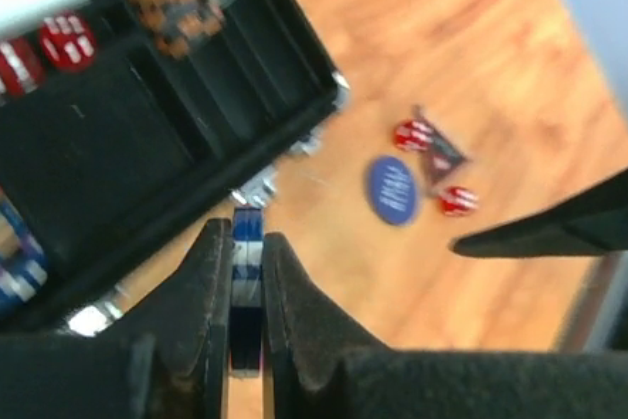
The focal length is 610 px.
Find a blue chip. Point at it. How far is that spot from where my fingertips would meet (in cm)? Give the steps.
Where the fingertips would meet: at (248, 240), depth ≈ 14.9 cm
Blue chip: at (393, 199), depth ≈ 41.2 cm
Forward = object depth - fingertip depth = 41.2 - 14.9 = 26.3 cm
Right of the fingertips ≈ 9.6 cm
Down from the fingertips ≈ 0.5 cm
Straight-line distance = sqrt(forward^2 + right^2 + down^2) = sqrt(26.3^2 + 9.6^2 + 0.5^2) = 28.0 cm
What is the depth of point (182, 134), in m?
0.32
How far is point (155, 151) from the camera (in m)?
0.31
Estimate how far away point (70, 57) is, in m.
0.28
